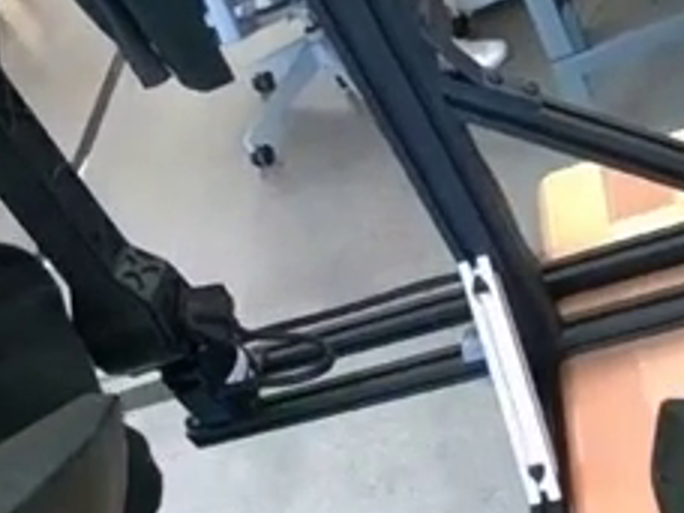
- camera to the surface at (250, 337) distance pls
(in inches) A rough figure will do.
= 30
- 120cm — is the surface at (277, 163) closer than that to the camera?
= No
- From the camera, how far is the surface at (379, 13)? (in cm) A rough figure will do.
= 50
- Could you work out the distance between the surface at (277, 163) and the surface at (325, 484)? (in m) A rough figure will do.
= 1.12
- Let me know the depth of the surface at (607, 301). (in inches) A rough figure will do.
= 26
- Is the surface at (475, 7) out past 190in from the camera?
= No
